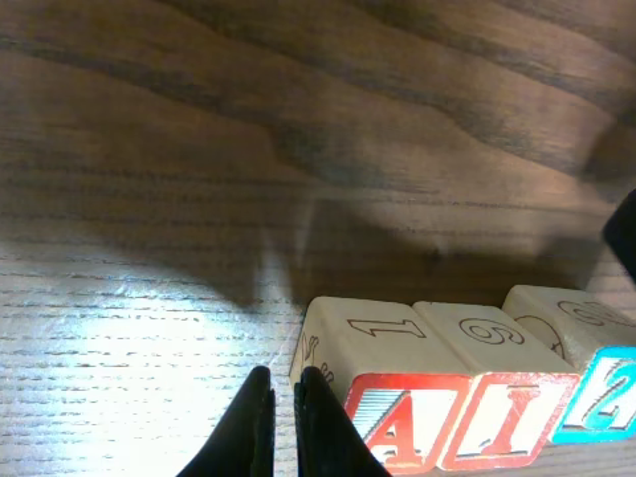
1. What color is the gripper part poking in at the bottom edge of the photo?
The gripper part at the bottom edge is black.
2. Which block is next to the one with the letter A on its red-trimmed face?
The block with the letter I is right next to the A block.
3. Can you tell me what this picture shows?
Three letter blocks sit in a row on a dark wood-grain surface, with black gripper parts at the edges of the view and a bright reflection at the lower left.
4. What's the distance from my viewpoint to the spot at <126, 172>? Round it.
9 centimeters.
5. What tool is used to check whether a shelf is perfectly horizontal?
A spirit level
